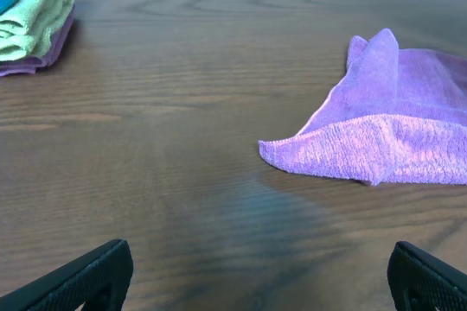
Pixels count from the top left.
My fingers vs the cloth at (x=412, y=123): how far apart, left to right? A rough figure will do.
Right: 0.14 m.

Robot self-check: advance 0.07 m in gripper direction; still short of the cloth at (x=412, y=123)? Return a boolean.
True

